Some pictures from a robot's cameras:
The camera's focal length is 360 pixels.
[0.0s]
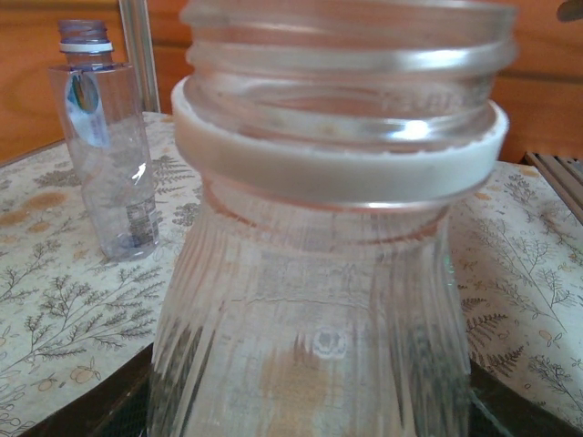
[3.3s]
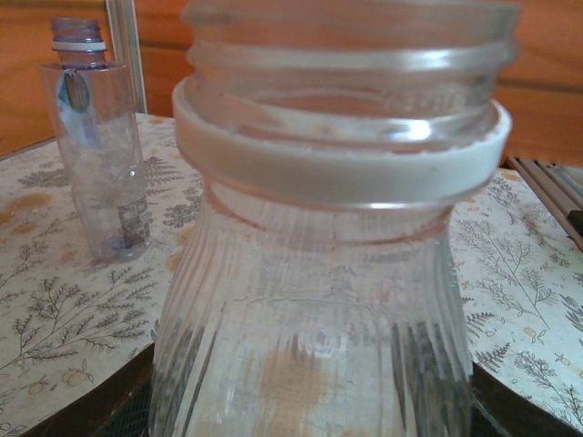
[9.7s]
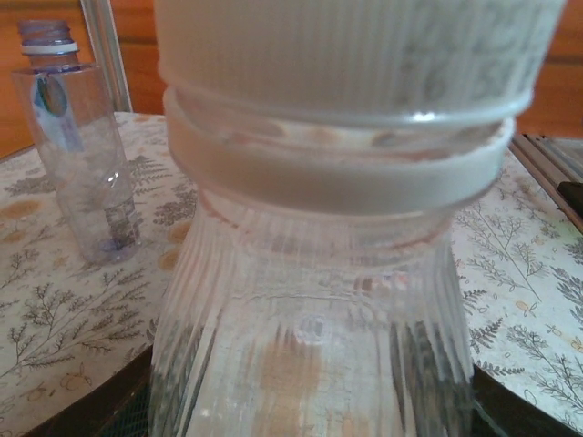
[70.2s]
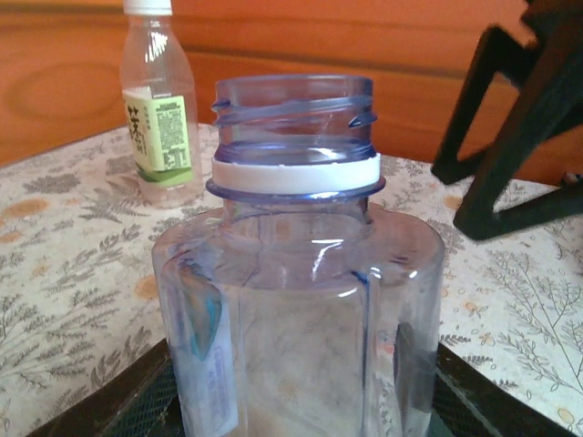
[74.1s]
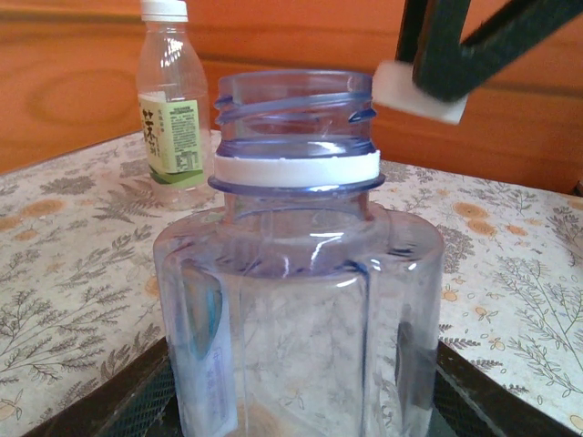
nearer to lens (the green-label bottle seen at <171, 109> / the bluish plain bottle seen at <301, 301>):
The bluish plain bottle
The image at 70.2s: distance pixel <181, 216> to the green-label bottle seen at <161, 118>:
10.0 cm
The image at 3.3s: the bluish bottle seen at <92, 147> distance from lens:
25.1 cm
